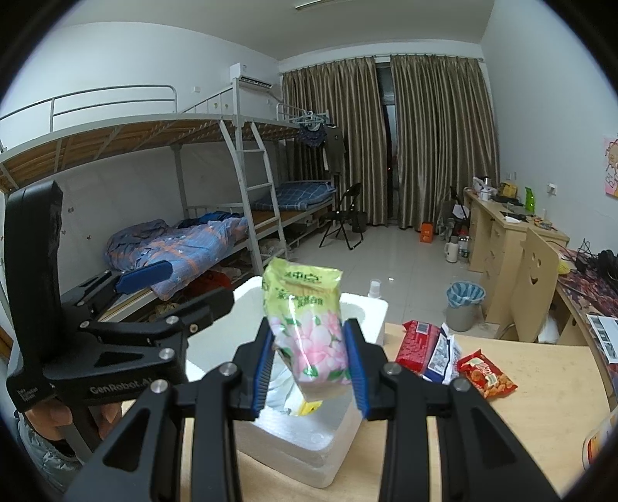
To get the green packet over to the red snack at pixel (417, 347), would it have to go right or left in the image?
=> Right.
Is the green packet less than 0.5 in in width?
=> No.
depth check: moving the green packet to the red snack, does it go closer to the camera or farther from it?
=> Farther.
